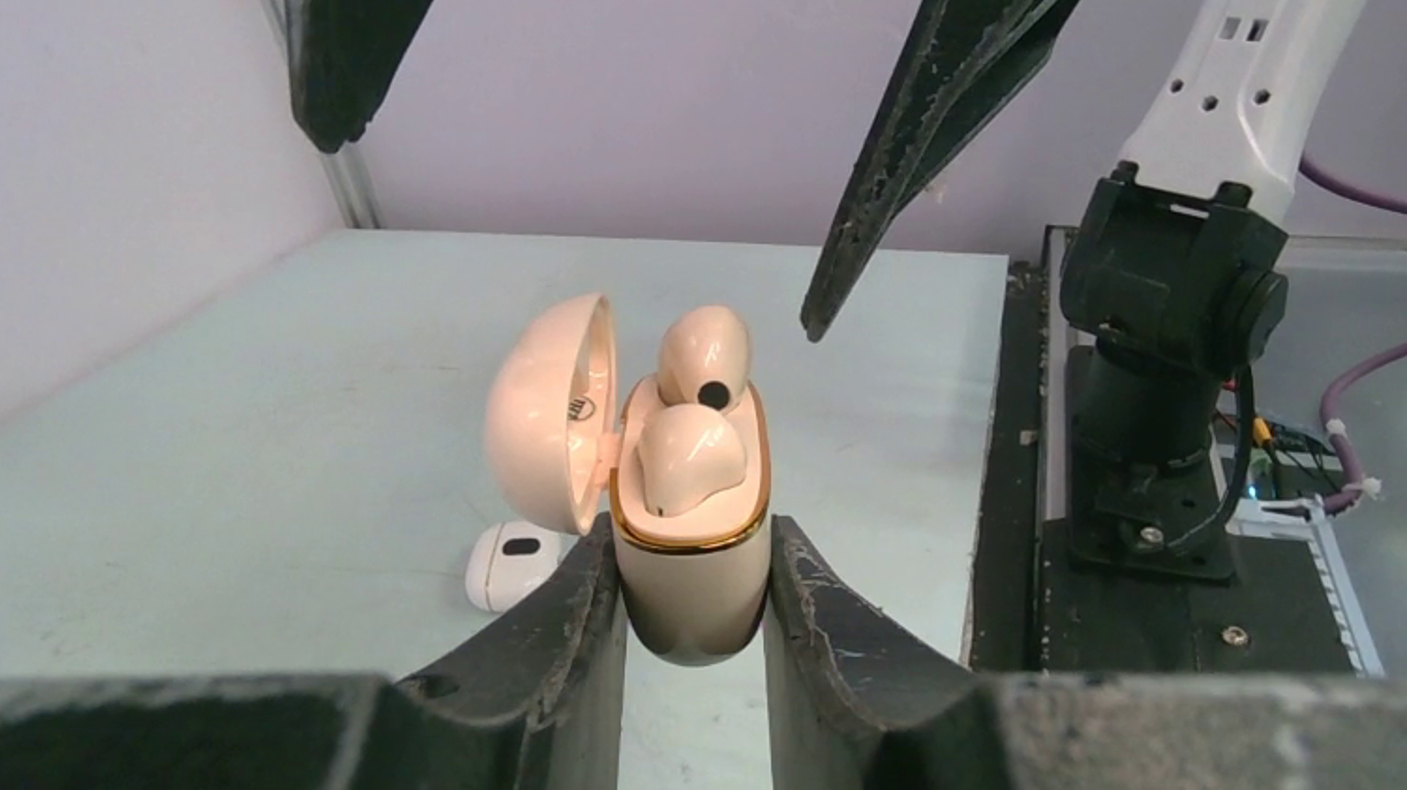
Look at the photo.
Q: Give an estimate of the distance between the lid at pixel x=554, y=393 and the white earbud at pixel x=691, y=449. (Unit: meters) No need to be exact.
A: approx. 0.02 m
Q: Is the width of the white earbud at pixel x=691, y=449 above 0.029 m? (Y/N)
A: N
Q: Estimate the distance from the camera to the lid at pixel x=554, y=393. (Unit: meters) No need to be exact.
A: approx. 0.10 m
